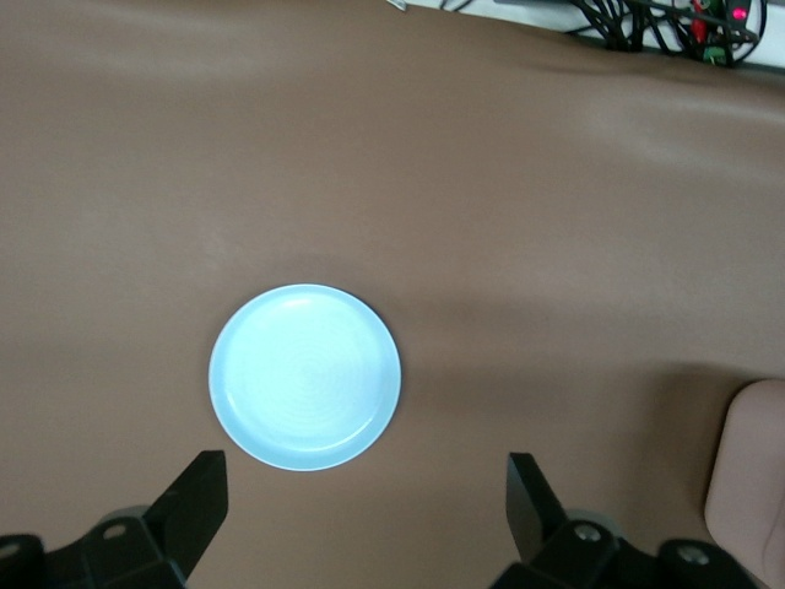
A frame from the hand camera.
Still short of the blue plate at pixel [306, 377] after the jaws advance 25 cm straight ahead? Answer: yes
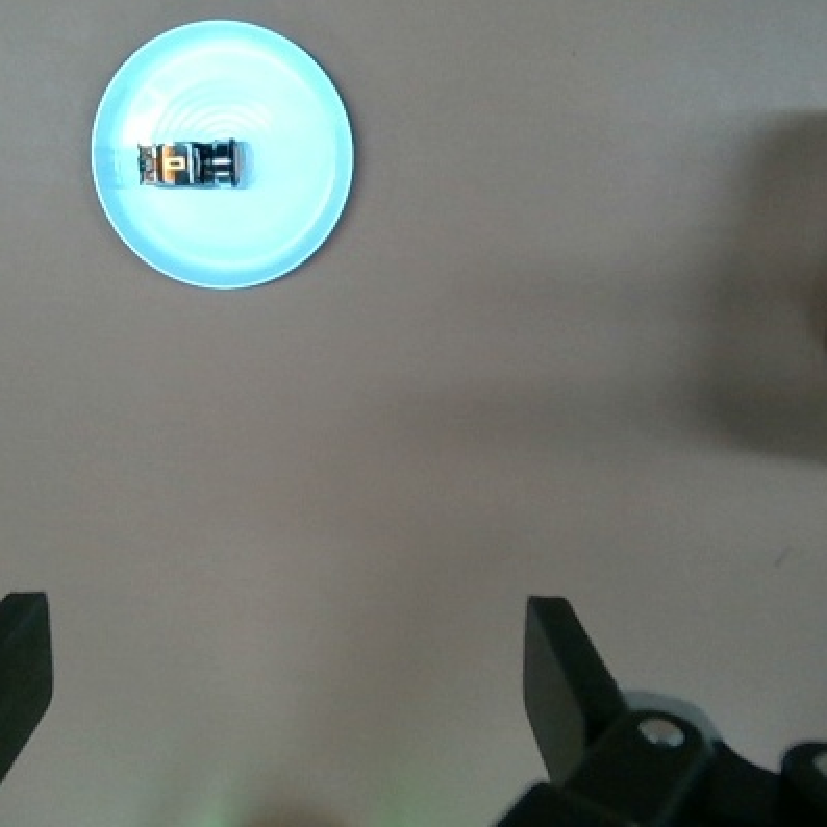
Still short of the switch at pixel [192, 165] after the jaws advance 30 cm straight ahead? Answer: yes
